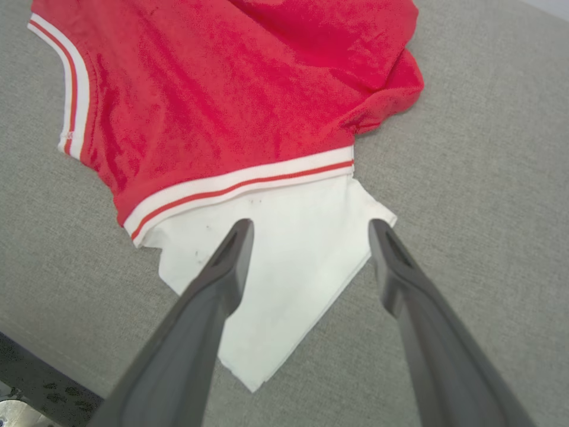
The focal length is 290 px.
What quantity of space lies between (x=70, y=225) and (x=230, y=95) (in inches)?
5.53

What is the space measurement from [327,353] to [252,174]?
12.3 cm

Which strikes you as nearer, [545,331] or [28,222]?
[545,331]

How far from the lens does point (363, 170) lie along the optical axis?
0.658 feet

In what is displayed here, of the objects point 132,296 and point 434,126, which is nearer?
point 132,296

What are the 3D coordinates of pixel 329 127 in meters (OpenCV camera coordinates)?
(0.031, -0.060, 0.197)

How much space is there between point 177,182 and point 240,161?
4.4cm

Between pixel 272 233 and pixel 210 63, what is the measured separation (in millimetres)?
138

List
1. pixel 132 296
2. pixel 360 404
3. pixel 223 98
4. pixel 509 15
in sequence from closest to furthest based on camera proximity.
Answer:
pixel 360 404
pixel 132 296
pixel 223 98
pixel 509 15

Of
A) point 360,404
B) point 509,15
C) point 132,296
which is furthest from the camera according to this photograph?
point 509,15

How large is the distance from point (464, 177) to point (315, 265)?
0.128 metres

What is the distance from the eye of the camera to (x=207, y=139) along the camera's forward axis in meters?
0.204

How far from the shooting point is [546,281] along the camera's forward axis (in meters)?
0.178

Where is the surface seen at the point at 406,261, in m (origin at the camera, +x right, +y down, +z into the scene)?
(0.037, 0.014, 0.084)

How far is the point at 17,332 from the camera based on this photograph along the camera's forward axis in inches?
7.65

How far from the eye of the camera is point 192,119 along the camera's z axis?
20.8 cm

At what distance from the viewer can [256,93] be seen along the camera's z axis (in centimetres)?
21.1

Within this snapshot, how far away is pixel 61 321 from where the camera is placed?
19.1 centimetres

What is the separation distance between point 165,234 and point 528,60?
1.138ft

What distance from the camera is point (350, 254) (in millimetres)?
180

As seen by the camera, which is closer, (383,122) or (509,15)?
(383,122)

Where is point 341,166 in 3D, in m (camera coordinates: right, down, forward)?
(0.039, -0.032, 0.194)

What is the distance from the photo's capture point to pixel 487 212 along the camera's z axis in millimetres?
192
